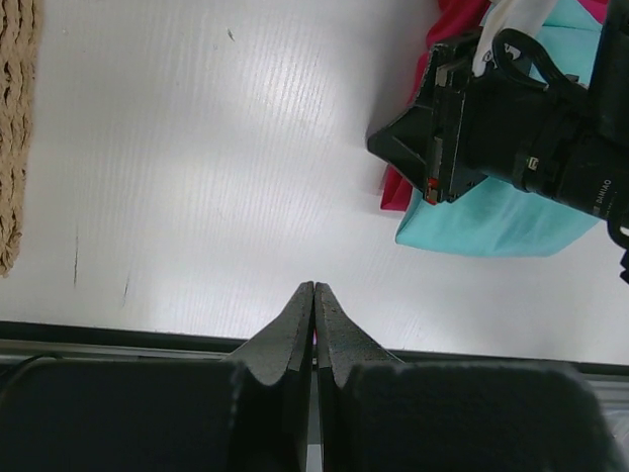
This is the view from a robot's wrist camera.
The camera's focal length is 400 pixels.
<question>The point at (x=298, y=240) vs the point at (x=434, y=175): how much deeper into the scene is the first in cm? Just the number.</question>
<answer>10.9</answer>
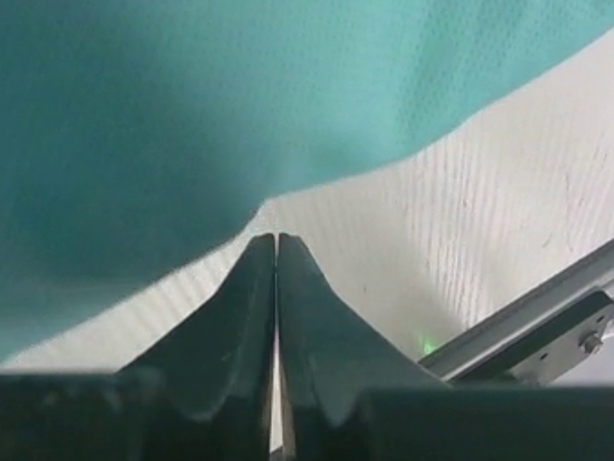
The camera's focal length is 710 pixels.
<question>The point at (x=454, y=245) vs the point at (x=416, y=168): how much deeper into the scene is the first in cm? Just the number.</question>
<answer>5.2</answer>
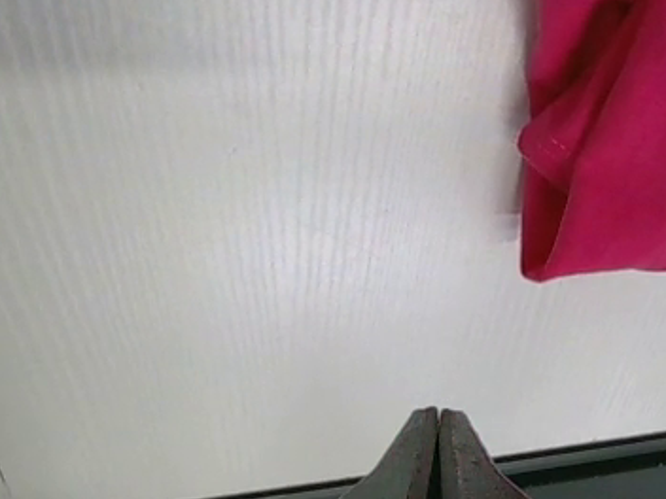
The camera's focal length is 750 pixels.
<question>The point at (x=640, y=490) vs the point at (x=540, y=129): how much deeper into the scene is the first in cm? Just the number.</question>
<answer>22.0</answer>
